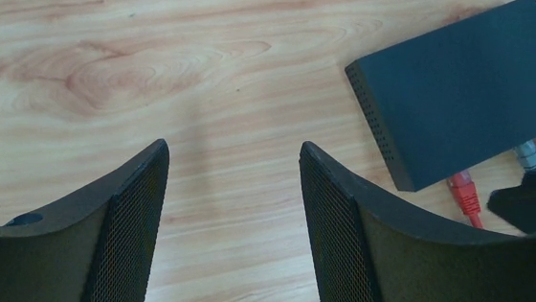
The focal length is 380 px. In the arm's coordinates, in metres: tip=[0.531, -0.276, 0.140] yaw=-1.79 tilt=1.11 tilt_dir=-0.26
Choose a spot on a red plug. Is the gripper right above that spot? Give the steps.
Red plug: at (462, 186)
Where the gripper would land: (218, 173)
Offset right in the picture ≈ 0.173 m
Offset up in the picture ≈ -0.009 m
Picture right, in the arm's axes = (cos(yaw), sin(yaw)) = (cos(-1.79), sin(-1.79)) = (-0.217, -0.976)
Picture up, in the arm's axes = (-sin(yaw), cos(yaw)) = (0.976, -0.217)
Move = offset right · picture right + offset up · picture up = 0.173 · (-0.217, -0.976) + (-0.009) · (0.976, -0.217) = (-0.046, -0.167) m
New position = tip + move = (0.531, -0.276) + (-0.046, -0.167) = (0.485, -0.443) m
Distance to move = √((-0.046)² + (-0.167)²) = 0.173 m
Lined up (within 0.02 m)? 0.173 ≥ 0.02, so no
